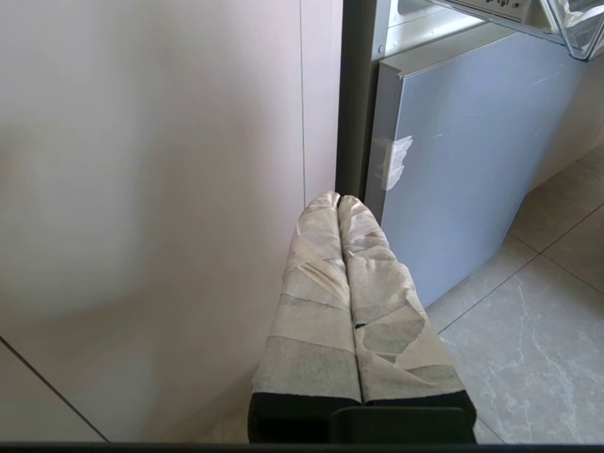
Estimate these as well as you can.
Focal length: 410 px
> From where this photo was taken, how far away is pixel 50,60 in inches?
14.3 inches from the camera.
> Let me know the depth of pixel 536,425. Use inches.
Its depth is about 38.1 inches.
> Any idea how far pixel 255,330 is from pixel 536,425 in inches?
Just about 27.8 inches.
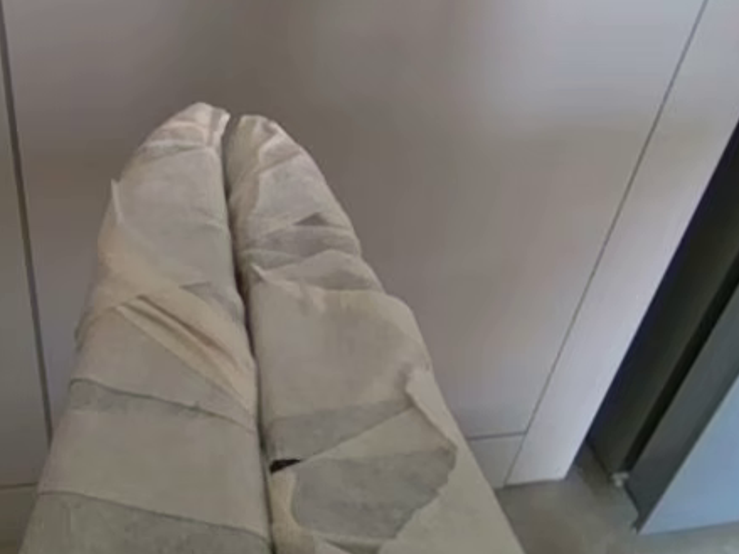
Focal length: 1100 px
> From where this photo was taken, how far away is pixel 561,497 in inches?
48.1 inches from the camera.
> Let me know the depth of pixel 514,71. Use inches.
Its depth is about 30.6 inches.
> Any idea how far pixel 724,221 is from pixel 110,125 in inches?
Just about 20.9 inches.
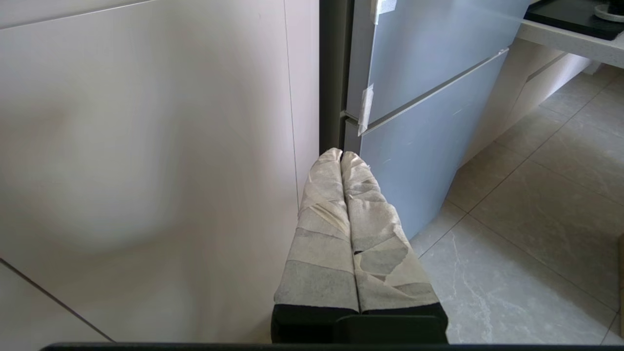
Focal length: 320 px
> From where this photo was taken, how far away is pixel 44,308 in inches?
19.0 inches from the camera.
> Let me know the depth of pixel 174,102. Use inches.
Its depth is about 16.8 inches.
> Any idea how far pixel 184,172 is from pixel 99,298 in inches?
Just about 10.5 inches.
